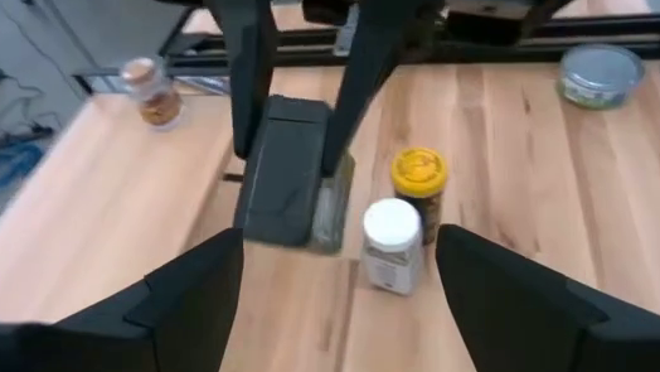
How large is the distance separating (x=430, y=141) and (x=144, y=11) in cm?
249.3

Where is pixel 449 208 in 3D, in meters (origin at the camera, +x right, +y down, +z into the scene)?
(0.132, 0.025, 0.465)

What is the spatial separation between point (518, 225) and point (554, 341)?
411mm

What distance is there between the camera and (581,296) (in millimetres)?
70

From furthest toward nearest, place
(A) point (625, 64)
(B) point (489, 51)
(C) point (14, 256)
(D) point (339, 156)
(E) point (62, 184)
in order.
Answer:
(B) point (489, 51), (A) point (625, 64), (E) point (62, 184), (C) point (14, 256), (D) point (339, 156)

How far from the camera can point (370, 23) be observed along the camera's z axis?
5.99 inches

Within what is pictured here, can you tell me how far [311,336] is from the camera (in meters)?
0.40

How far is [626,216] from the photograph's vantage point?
1.420ft

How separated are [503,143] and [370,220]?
25.5 centimetres

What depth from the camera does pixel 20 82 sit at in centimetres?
218.4

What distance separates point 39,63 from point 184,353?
2874 mm

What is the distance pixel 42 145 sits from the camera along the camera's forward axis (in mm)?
1822

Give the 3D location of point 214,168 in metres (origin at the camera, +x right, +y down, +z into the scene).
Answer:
(-0.102, -0.016, 0.353)

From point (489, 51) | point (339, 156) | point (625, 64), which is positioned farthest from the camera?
point (489, 51)

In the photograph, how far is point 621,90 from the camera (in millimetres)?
497

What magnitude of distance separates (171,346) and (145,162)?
0.34 m

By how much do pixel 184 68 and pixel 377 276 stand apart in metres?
0.50

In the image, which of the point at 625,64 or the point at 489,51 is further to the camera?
the point at 489,51

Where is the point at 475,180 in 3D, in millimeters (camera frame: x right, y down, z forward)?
(168, -6, 482)

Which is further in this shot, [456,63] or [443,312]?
[456,63]

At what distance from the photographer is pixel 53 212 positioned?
34.9 centimetres

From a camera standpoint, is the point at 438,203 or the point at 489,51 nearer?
the point at 438,203

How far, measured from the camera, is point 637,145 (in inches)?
18.96
